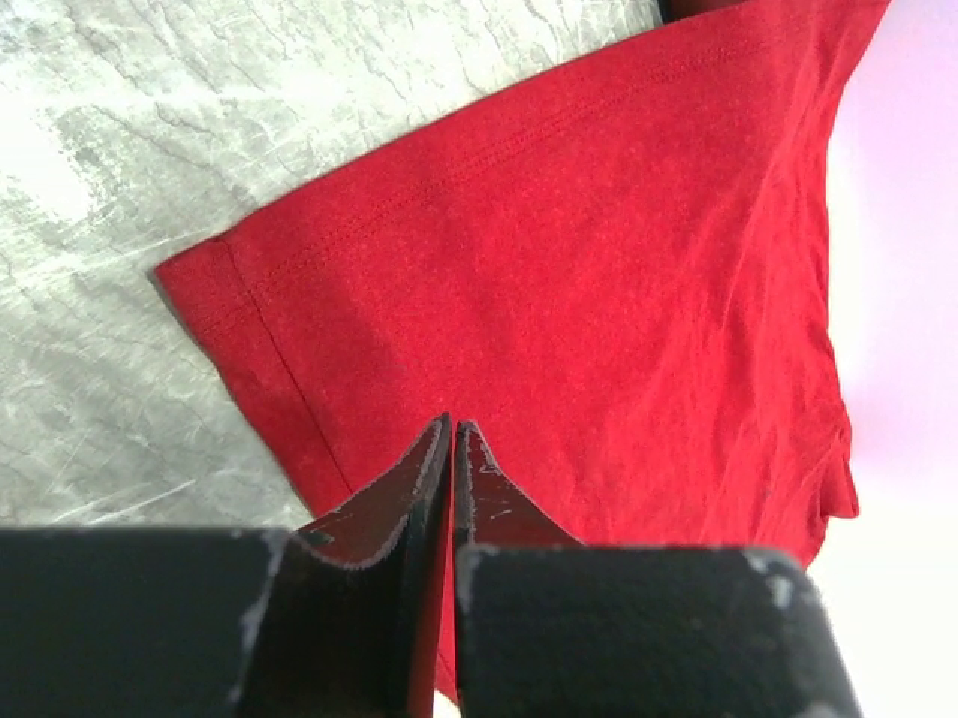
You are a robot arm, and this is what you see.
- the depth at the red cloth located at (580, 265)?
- 27.6 centimetres
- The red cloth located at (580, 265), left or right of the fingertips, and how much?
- 5.3 centimetres to the right
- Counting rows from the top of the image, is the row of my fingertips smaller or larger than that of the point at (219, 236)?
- larger
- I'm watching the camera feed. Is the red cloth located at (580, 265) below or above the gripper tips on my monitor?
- above
